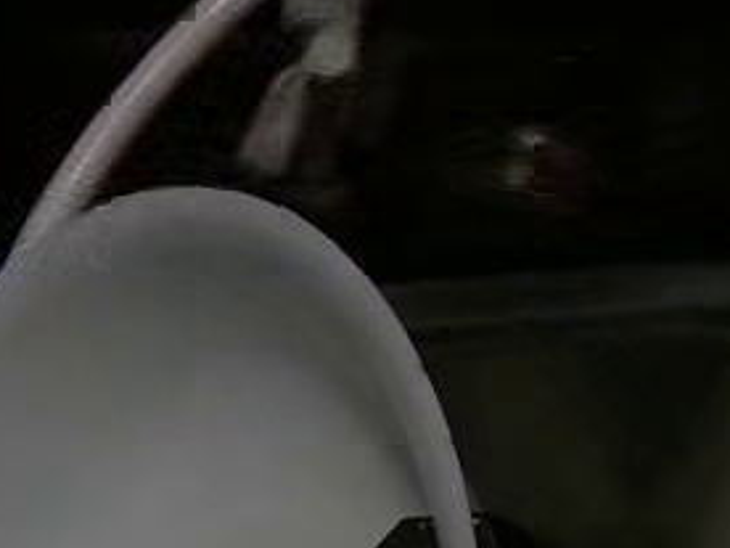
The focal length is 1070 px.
Pixel x=662, y=411 is at a depth of 18.1 inches.
Pixel x=88, y=353 and pixel x=1, y=512 sit about 1.3 inches from each other.
From the viewpoint, pixel x=88, y=353 is farther than pixel x=477, y=528 by approximately 2.4 inches.
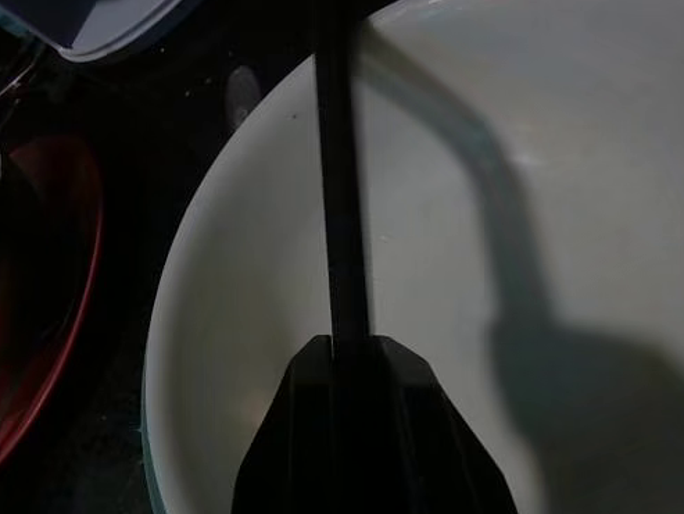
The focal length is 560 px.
The thin black chopstick at x=337, y=152 is at a depth of 4.2 inches.
The thin black chopstick at x=337, y=152 and pixel x=111, y=25 sit about 11.8 inches from each other.
From the viewpoint, pixel x=111, y=25 is farther than pixel x=587, y=238 by approximately 7.8 inches.
